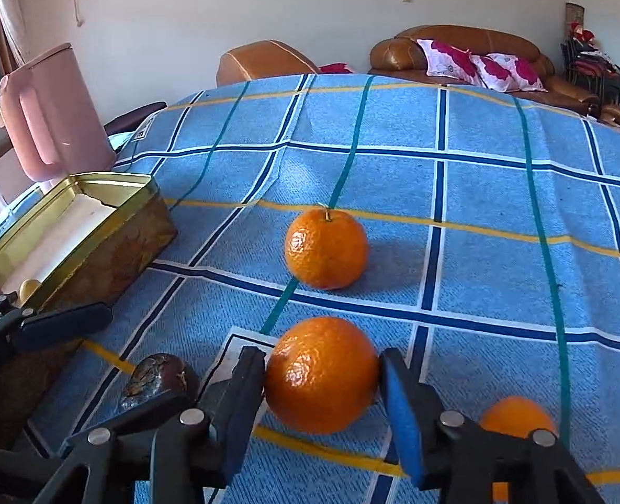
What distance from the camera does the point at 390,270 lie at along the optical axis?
183 millimetres

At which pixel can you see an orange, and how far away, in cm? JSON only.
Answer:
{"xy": [322, 374], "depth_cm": 10.1}

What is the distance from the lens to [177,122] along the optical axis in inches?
14.49

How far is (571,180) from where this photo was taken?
0.643ft

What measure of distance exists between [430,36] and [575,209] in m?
2.63

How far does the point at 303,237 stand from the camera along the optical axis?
167mm

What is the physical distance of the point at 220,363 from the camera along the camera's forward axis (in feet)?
0.50

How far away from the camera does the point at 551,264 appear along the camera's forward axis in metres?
0.16

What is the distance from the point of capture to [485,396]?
0.378ft

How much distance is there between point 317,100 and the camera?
308mm

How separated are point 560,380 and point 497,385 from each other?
0.04 metres

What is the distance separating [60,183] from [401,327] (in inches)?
14.92

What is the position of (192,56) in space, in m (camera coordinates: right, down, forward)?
(-0.863, -1.439, 1.924)

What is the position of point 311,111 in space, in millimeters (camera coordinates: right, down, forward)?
(1, -143, 305)

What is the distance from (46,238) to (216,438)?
1.148ft

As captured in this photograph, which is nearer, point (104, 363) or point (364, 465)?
point (364, 465)

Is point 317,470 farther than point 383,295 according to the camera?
No

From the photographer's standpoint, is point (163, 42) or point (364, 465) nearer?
point (364, 465)
